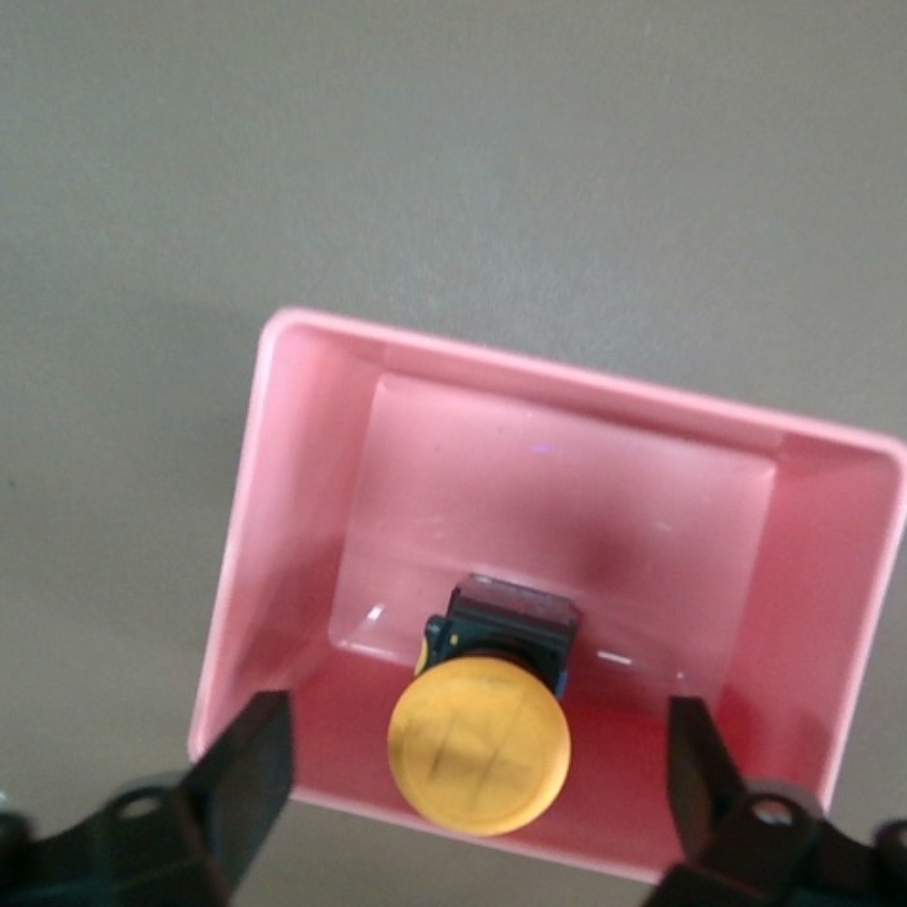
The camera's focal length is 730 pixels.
In 3D, how far are the fingertips from the pink box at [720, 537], in cm?
=> 9.9cm.
How far do the arm's fingertips sit from the yellow cap, in cm?
=> 1.2cm.
